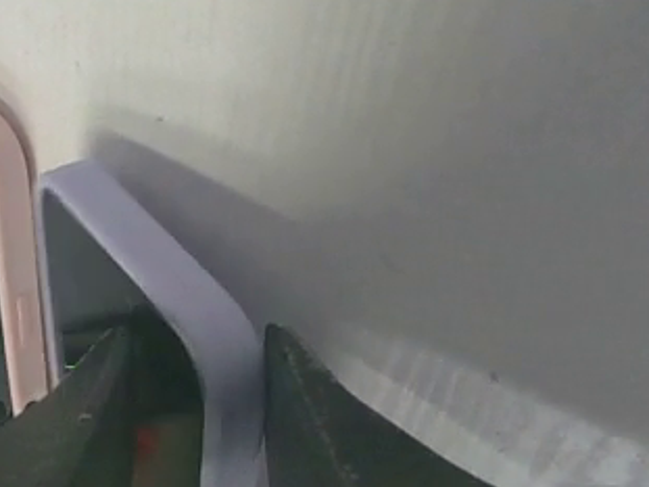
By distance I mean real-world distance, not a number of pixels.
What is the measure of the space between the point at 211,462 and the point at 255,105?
6.4 cm

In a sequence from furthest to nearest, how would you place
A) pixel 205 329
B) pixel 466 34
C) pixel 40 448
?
pixel 205 329
pixel 466 34
pixel 40 448

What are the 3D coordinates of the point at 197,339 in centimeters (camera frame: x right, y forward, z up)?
(-2.2, 13.7, -1.6)

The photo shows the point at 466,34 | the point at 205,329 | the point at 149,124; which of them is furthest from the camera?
the point at 149,124

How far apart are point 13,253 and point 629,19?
158mm

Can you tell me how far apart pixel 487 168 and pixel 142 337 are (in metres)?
0.074

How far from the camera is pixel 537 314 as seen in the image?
0.414 ft

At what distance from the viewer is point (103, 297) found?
16.5 cm

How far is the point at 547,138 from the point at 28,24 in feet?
0.396

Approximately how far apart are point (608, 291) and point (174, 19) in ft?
0.287

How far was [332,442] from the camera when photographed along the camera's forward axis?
92mm

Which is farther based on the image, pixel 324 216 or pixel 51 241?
pixel 51 241

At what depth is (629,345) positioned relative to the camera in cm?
11.9

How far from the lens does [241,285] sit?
0.164 meters

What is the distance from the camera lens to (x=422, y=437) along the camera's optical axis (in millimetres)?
150

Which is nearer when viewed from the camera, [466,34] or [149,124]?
[466,34]

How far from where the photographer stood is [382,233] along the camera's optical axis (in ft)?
0.454

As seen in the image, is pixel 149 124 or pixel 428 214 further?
pixel 149 124

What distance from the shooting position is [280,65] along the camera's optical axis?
13.8 centimetres

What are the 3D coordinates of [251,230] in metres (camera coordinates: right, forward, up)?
(-0.014, 0.157, 0.002)

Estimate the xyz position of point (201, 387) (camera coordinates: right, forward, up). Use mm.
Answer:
(-22, 140, -25)

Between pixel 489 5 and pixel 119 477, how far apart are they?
8.1cm

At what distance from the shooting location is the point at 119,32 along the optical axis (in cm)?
15.9
